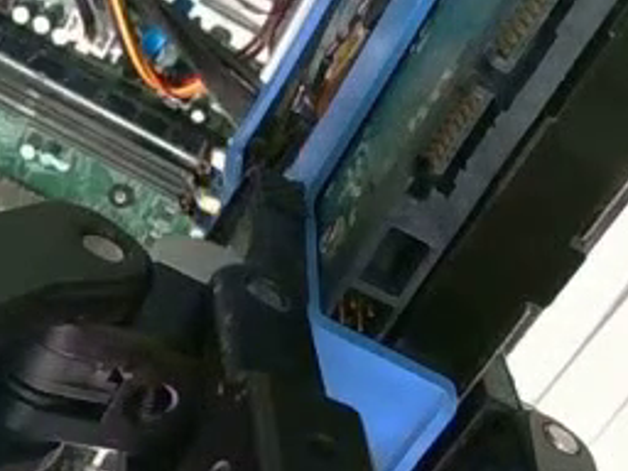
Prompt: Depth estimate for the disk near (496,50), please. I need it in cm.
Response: 12cm

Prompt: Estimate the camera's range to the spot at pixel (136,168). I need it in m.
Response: 0.43m

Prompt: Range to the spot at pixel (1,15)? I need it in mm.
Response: 408mm

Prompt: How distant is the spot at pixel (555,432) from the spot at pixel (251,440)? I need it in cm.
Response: 5cm

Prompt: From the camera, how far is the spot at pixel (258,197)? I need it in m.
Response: 0.15m

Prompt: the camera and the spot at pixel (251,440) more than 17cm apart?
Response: no

